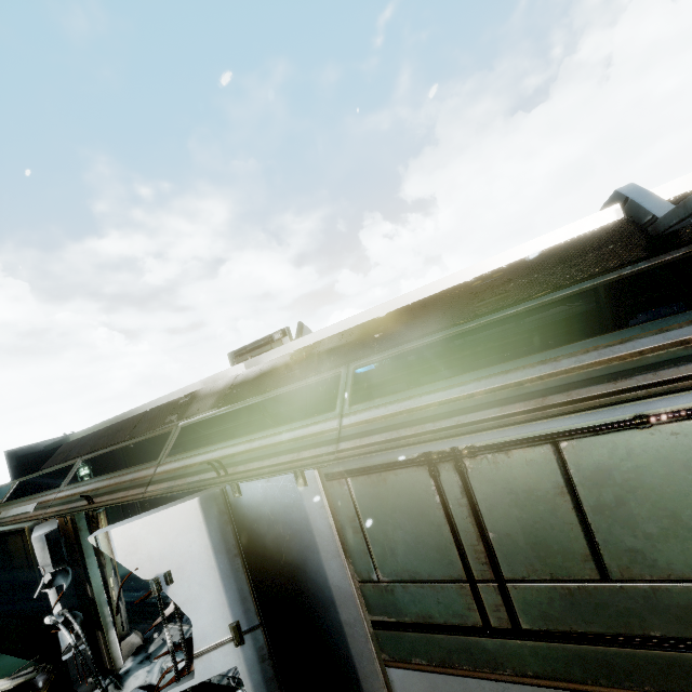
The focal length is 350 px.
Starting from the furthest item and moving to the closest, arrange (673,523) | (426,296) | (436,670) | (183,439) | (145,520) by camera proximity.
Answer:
(183,439), (426,296), (145,520), (436,670), (673,523)

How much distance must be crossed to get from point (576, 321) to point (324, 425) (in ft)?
24.4

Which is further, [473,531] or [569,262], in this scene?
[569,262]

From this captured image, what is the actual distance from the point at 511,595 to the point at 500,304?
10.3ft

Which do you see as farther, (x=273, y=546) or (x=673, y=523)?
(x=273, y=546)

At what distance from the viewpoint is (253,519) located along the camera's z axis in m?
4.04

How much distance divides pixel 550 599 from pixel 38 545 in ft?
22.0

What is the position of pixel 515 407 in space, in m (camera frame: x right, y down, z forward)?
(1.40, 0.51, 2.86)

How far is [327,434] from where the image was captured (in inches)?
153

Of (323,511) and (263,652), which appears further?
(263,652)

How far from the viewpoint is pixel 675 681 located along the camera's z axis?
2223mm

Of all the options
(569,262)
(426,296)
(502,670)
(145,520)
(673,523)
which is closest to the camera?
(673,523)

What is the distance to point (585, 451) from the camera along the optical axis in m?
2.34

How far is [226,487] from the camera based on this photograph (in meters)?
4.21

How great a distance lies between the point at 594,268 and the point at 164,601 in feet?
37.3

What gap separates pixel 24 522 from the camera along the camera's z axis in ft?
23.4

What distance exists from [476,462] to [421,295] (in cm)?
369

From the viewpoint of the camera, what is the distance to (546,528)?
98.1 inches

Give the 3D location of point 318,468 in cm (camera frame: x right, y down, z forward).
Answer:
(-28, 126, 356)

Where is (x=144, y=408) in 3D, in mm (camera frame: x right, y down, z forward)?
(-5710, 1760, 9797)

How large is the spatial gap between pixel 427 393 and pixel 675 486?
184cm

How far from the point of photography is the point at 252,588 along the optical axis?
4.02 meters

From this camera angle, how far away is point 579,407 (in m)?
2.59
